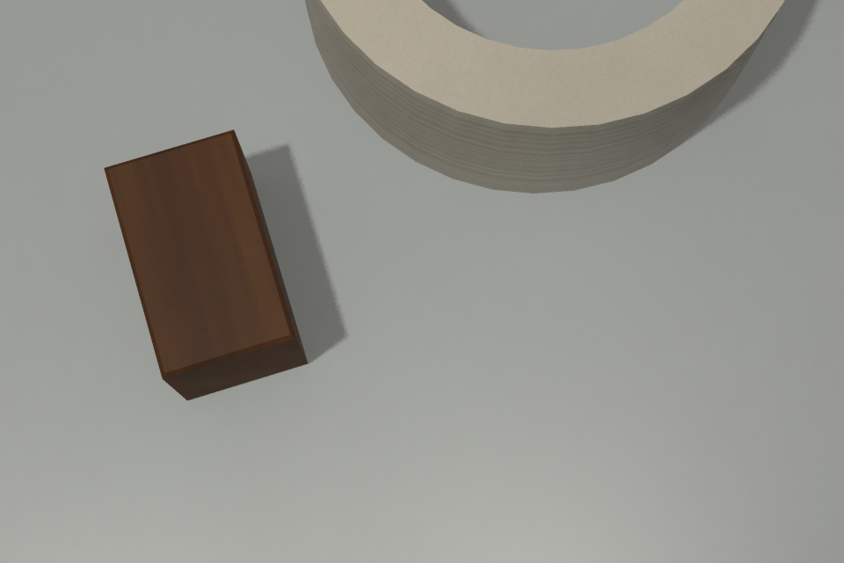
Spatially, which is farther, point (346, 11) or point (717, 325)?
point (717, 325)

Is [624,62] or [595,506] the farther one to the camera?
[595,506]

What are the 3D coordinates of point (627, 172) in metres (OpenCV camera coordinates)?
(0.047, -0.025, 0.337)

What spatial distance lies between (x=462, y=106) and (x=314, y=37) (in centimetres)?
6.5

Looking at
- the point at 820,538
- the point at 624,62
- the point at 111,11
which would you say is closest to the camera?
the point at 624,62

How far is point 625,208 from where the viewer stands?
338 mm

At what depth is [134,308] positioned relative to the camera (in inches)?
13.10

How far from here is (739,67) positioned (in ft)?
1.018

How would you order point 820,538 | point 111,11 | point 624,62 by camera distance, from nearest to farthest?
point 624,62 < point 820,538 < point 111,11

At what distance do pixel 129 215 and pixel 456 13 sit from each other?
96 millimetres

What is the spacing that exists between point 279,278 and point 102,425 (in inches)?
2.24

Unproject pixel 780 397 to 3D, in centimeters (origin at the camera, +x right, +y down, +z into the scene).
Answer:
(8.0, 2.6, 32.9)

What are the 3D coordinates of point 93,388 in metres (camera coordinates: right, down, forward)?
(-0.073, 0.024, 0.329)

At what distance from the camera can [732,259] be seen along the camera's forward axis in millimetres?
335

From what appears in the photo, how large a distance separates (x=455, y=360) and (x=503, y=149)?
5.1 centimetres

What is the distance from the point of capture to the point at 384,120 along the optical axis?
12.84 inches

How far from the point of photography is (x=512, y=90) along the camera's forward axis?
0.293 m

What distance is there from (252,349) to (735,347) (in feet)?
0.360

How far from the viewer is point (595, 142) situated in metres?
0.304

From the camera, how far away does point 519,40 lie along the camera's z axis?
1.137 ft

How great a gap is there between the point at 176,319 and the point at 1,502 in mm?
65

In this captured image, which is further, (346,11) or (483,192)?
(483,192)

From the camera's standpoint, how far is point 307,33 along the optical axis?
0.347m
